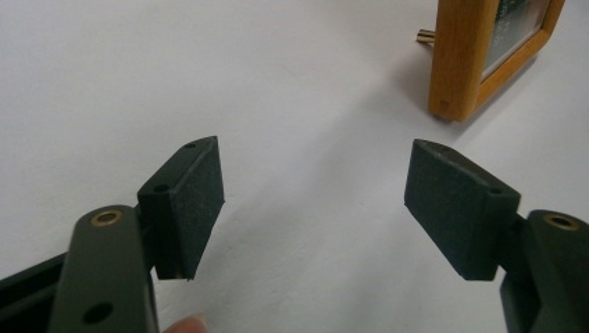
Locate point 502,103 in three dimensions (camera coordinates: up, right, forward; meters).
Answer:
(0.039, 0.127, 0.183)

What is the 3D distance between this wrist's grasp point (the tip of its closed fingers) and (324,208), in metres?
0.036

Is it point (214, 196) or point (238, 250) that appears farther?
point (238, 250)

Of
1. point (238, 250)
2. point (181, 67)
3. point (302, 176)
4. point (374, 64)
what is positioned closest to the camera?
point (238, 250)

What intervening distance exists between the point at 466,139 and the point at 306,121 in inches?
3.51

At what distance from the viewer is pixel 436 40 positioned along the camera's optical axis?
5.70 inches

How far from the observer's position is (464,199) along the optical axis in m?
0.077

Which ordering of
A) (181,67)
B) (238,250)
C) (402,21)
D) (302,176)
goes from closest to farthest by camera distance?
(238,250) < (302,176) < (181,67) < (402,21)

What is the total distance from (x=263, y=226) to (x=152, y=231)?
5.9 centimetres

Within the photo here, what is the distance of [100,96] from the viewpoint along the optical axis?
149mm

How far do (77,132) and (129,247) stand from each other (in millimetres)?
106

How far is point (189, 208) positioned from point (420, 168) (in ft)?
0.230

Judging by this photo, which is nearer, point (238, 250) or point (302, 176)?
point (238, 250)

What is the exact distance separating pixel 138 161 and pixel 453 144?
158mm

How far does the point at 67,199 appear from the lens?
12.1 cm

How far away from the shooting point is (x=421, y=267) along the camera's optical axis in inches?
4.95

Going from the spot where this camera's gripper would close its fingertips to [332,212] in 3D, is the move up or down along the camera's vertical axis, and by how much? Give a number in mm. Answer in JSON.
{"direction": "down", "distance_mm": 25}

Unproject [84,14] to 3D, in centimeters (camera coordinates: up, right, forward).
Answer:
(9.0, -12.4, 17.6)

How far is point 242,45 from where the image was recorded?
0.592ft

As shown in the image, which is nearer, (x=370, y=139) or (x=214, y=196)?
(x=214, y=196)

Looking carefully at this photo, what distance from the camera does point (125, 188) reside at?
0.415 ft

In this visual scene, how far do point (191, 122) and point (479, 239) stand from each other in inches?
5.02

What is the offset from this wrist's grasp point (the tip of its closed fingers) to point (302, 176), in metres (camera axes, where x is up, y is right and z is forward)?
(-0.009, -0.001, 0.033)

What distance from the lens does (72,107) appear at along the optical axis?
0.143m

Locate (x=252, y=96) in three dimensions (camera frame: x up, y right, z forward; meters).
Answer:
(0.038, -0.023, 0.161)

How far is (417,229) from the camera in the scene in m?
0.134

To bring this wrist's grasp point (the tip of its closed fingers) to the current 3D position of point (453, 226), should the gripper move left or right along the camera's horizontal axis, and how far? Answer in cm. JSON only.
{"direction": "right", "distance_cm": 3.8}
